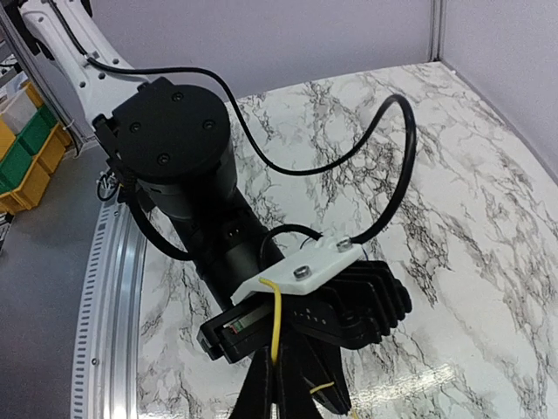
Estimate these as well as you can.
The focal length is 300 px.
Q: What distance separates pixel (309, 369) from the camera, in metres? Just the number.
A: 0.161
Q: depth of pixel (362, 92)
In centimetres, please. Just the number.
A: 59.2
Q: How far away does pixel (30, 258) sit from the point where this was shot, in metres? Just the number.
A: 0.506
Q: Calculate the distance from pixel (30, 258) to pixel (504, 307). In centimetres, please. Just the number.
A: 84.5
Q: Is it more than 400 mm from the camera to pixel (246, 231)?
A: no
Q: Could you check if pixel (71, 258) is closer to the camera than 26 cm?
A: no
